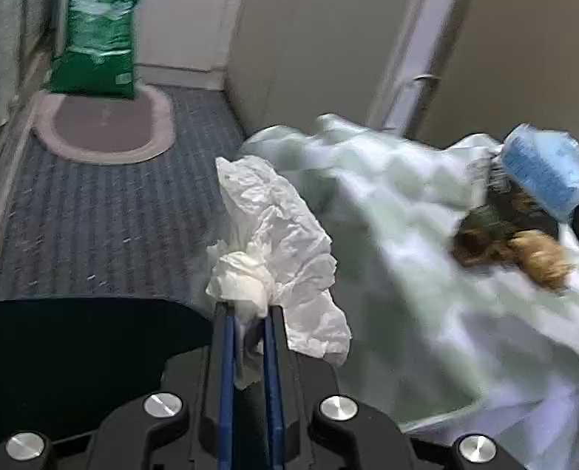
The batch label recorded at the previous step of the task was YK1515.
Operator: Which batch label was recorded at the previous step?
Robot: YK1515
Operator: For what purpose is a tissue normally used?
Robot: Wiping or cleaning
Operator: What distance is there between the point @ (327, 9) and the green sack @ (97, 32) (inches)? Just the number.
Robot: 27.8
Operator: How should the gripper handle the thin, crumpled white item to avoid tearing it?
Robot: Gently, with light pressure
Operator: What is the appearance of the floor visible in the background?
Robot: The floor is dark grey, with a rounded, pale-edged shape lying on it.
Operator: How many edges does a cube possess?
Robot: Twelve edges
